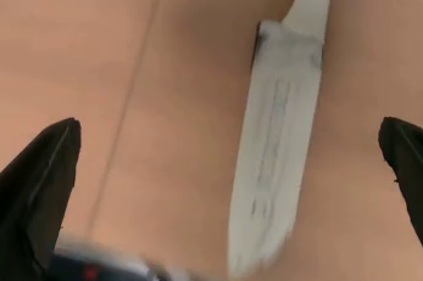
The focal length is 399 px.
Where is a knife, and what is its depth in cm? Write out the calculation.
Position in the image: (284, 128)
Edge pixels: (249, 93), (315, 103)
Size in the image = √((315 − 249)² + (103 − 93)²) = 67 px
True size ≈ 3.8 cm
Depth = focal length × true size / size in the image = 399 × 3.8 / 67 = 22.6 cm
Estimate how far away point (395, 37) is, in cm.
25.8
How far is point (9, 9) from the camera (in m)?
0.297
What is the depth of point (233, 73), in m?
0.273
